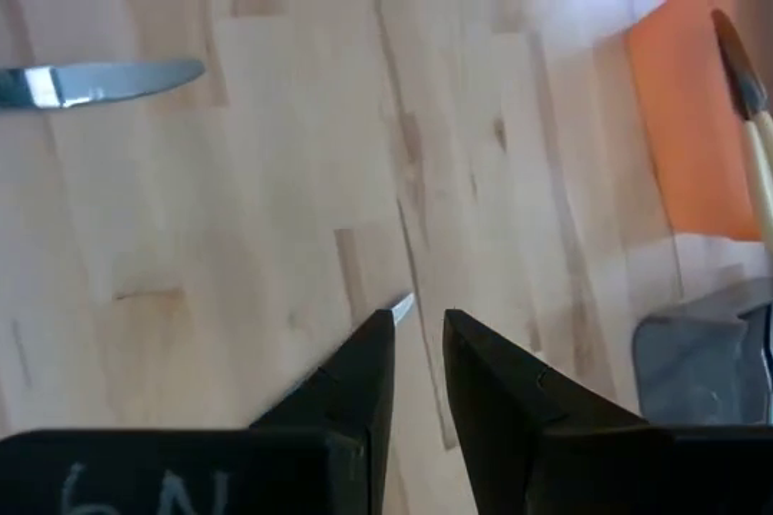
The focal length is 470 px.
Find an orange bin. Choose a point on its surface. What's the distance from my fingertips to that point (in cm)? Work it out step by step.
Where the fingertips would meet: at (426, 334), depth ≈ 10.9 cm
Orange bin: at (693, 122), depth ≈ 32.0 cm
Forward = object depth - fingertip depth = 32.0 - 10.9 = 21.1 cm
Right of the fingertips ≈ 20.7 cm
Down from the fingertips ≈ -11.1 cm
Distance = sqrt(forward^2 + right^2 + down^2) = sqrt(21.1^2 + 20.7^2 + (-11.1)^2) = 31.6 cm
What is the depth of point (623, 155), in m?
0.35
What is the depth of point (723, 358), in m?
0.30
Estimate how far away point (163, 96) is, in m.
0.25
